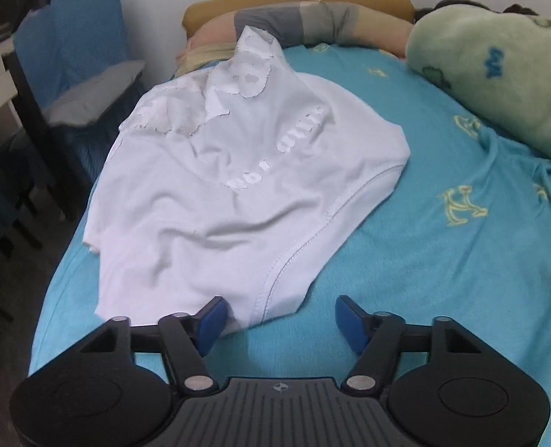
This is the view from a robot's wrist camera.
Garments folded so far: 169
Judge whether the spot at pixel <496, 214> lies more than 30cm away from the camera. -> no
which is deeper the spot at pixel <207, 258> or the striped pillow at <297, 22> -> the striped pillow at <297, 22>
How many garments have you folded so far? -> You gave the count as 169 garments folded so far.
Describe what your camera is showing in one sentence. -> A pale piece of fabric lies spread on a bed with a teal sheet, with pillows at the far end and two dark gripper fingers in the foreground.
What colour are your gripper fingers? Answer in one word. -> Black
